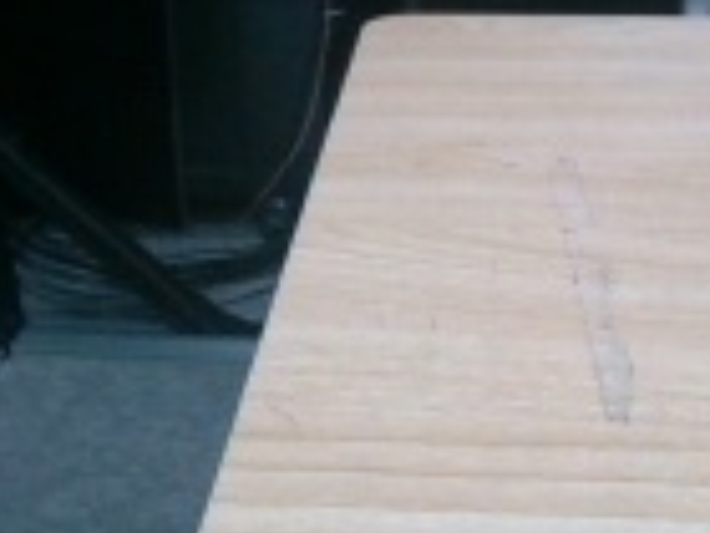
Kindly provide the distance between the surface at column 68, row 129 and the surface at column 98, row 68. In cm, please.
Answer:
Around 9.2 centimetres.
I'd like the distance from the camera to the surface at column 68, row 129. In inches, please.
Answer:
Around 53.8 inches.
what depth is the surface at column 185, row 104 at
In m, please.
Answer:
Around 1.349 metres.
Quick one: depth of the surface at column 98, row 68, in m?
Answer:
Around 1.326 metres.
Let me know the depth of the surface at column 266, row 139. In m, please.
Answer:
Around 1.371 metres.
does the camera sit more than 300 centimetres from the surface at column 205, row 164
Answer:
Nope.
